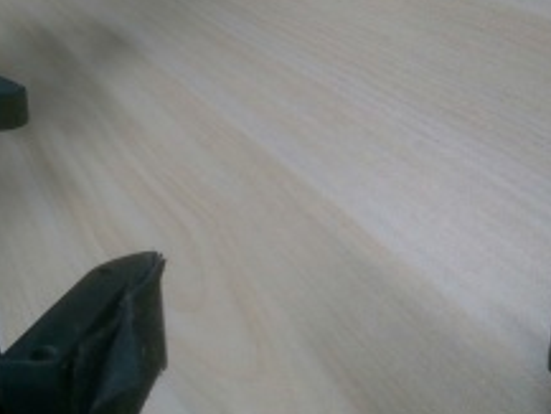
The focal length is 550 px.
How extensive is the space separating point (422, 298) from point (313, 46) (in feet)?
0.337

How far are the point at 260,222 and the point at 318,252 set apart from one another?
24 mm

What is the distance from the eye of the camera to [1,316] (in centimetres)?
20.6

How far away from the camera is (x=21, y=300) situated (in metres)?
0.204

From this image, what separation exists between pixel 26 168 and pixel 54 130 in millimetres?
20

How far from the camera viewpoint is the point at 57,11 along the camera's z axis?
300mm

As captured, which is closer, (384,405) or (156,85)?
(384,405)

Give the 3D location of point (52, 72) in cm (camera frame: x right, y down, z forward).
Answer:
(-10.6, -6.3, 27.3)

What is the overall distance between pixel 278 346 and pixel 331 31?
0.368 ft

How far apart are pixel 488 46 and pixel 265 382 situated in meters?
0.116

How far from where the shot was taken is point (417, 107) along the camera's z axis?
164 mm

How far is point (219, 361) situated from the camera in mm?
153

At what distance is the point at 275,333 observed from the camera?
0.150 m

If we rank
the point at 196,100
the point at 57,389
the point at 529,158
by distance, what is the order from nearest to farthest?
1. the point at 57,389
2. the point at 529,158
3. the point at 196,100

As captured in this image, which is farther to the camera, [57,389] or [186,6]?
[186,6]

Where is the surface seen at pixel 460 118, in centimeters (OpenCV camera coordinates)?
(5.3, -2.5, 15.6)

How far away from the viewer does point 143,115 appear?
0.224 meters

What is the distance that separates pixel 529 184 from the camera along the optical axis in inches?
5.39

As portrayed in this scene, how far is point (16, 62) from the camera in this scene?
0.294m

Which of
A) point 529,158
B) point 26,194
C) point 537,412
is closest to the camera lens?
point 537,412

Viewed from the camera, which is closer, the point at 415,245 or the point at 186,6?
the point at 415,245

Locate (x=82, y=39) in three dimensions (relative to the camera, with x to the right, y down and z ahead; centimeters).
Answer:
(-9.1, -7.9, 27.4)

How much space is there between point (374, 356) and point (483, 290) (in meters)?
0.031
